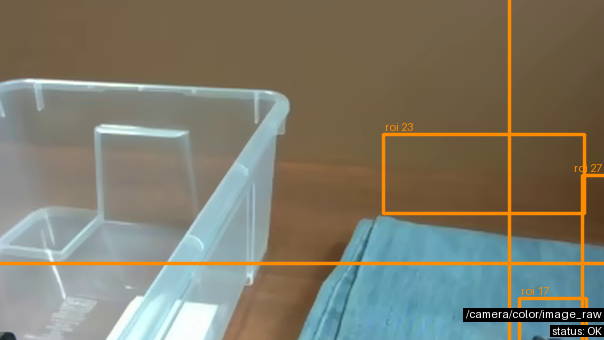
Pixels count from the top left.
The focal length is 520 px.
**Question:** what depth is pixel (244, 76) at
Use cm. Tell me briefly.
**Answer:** Roughly 60.4cm.

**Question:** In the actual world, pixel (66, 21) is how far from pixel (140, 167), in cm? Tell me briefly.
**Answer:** About 24.5cm apart.

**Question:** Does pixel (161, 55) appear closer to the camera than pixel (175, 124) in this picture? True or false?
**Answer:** False.

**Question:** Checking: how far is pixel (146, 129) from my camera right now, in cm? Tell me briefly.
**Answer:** Close to 46.8cm.

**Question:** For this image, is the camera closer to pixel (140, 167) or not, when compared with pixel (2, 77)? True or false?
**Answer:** True.

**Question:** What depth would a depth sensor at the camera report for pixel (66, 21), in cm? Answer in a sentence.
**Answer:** I'd estimate 60.4cm.

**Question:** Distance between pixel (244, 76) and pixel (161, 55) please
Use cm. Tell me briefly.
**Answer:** 10.2cm

